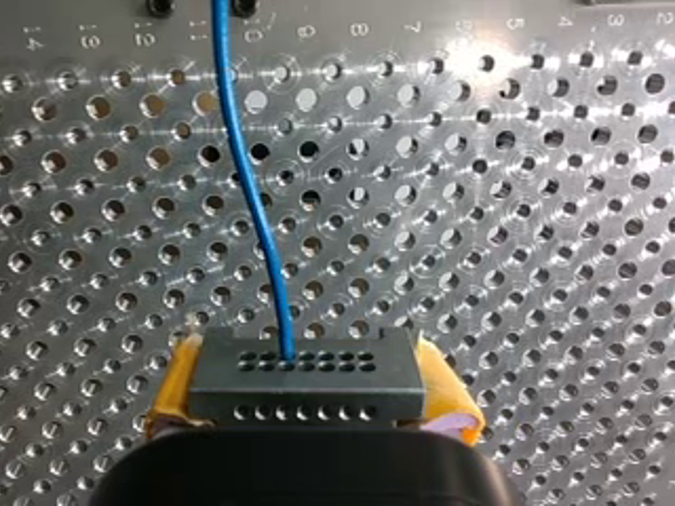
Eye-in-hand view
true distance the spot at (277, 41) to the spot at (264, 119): 29 mm
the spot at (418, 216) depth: 271 mm
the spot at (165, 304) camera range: 268 mm
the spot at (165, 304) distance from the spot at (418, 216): 114 mm
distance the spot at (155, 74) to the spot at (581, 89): 168 mm
